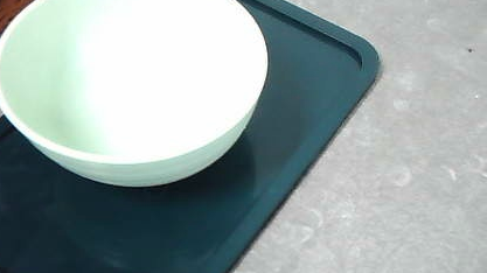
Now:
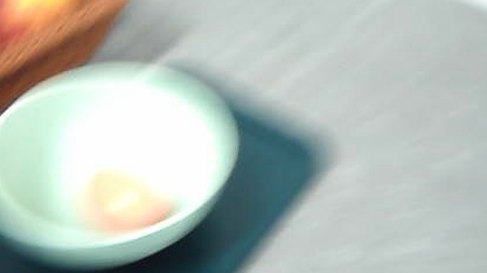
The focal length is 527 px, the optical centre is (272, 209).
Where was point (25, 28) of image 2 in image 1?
out of view
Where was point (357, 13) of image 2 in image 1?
out of view
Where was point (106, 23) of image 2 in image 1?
out of view
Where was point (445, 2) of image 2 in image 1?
out of view
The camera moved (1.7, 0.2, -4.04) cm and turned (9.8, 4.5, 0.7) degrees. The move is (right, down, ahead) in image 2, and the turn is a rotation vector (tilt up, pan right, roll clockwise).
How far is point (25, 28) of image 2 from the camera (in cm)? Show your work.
Match in image 1: out of view, so can't triangulate
Depth by eye ≈ 38.5 cm
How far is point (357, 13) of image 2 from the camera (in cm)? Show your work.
Match in image 1: out of view, so can't triangulate
Depth by eye ≈ 57.6 cm
